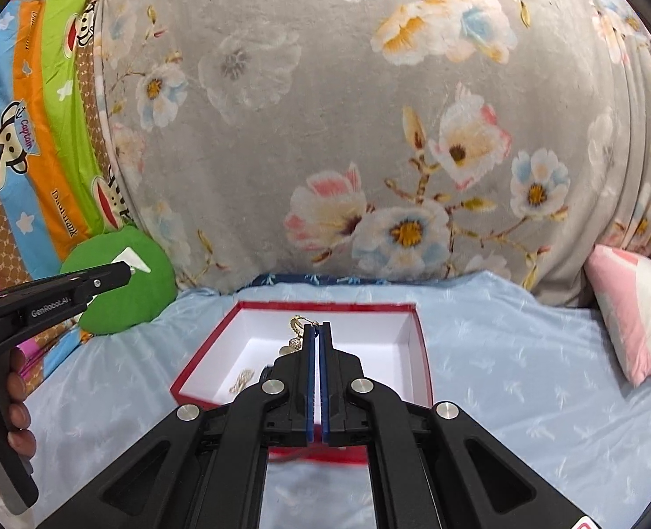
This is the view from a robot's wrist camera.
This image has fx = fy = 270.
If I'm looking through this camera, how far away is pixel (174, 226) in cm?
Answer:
62.5 centimetres.
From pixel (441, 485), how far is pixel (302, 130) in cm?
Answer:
51.3 centimetres.
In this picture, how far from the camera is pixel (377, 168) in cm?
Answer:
48.3 centimetres.
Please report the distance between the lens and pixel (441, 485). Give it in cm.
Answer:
4.7 centimetres.
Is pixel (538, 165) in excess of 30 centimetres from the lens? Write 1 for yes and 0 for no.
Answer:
1
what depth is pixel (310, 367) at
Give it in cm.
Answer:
9.0 centimetres.
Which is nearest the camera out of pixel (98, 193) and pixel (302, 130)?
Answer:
Pixel (302, 130).
